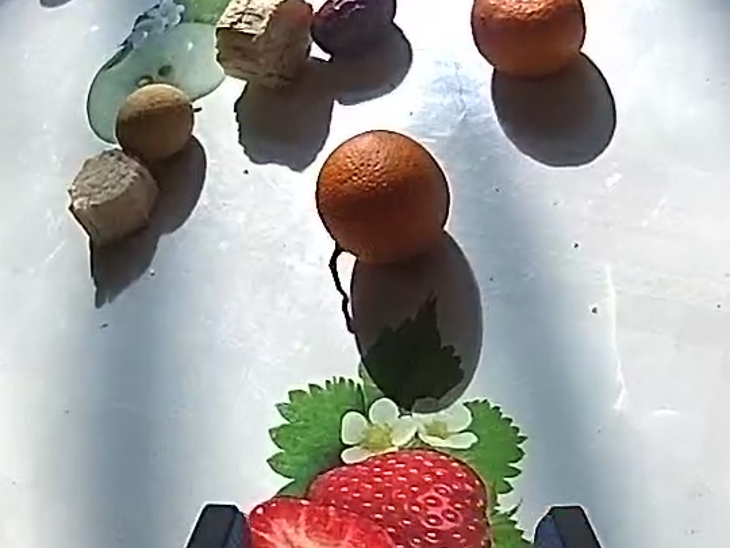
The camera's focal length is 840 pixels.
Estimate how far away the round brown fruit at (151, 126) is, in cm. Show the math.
Physical size ~ 2.5 cm
Edge pixels: (126, 152), (185, 94)
Apparent size = sqrt((185 - 126)**2 + (152 - 94)**2) = 83 px
Distance = focal length * physical size / apparent size = 840 * 2.5 / 83 = 25.3 cm
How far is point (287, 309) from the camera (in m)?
0.211
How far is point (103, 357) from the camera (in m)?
0.221
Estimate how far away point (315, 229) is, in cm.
22.0
